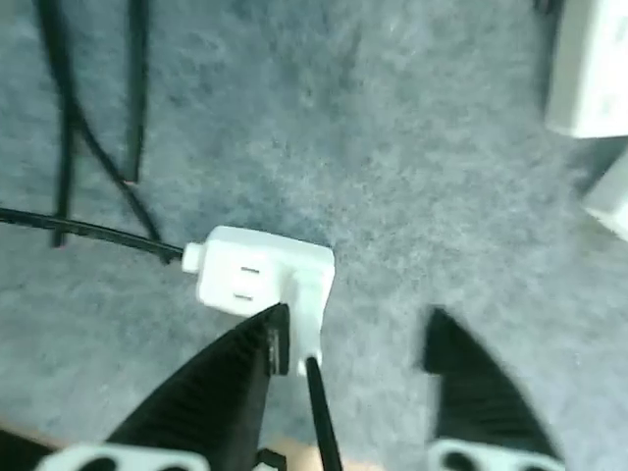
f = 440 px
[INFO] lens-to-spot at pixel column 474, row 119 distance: 15.7 cm
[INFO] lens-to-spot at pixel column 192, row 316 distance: 19.2 cm
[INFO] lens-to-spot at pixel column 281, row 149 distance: 16.3 cm
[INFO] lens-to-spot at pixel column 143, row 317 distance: 19.2 cm
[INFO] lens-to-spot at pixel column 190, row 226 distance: 17.5 cm
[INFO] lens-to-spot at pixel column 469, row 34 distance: 14.6 cm
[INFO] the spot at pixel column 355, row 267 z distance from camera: 18.1 cm
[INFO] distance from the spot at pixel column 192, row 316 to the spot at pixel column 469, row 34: 15.3 cm
